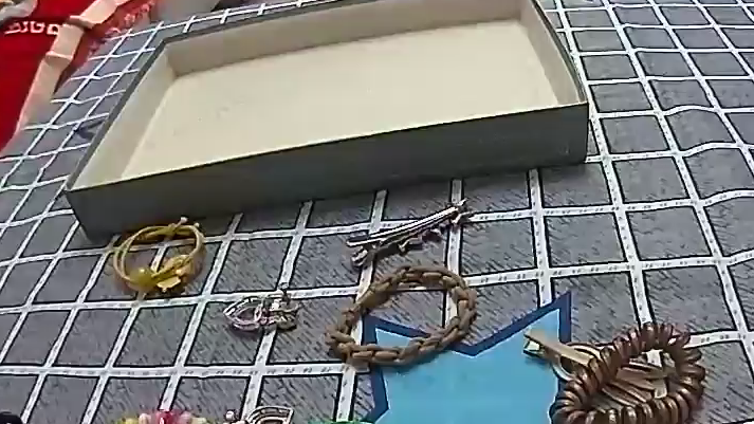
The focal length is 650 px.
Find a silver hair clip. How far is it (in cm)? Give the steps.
Position in the image: (385, 242)
Edges: (352, 254), (467, 216)
Size in pixels = sqrt((467 - 352)^2 + (254 - 216)^2) = 121 px
Real size: about 5.7 cm
Distance = focal length * real size / size in pixels = 650 * 5.7 / 121 = 30.6 cm
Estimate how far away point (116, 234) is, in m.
0.332
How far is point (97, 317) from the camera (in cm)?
28.4
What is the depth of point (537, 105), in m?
0.383
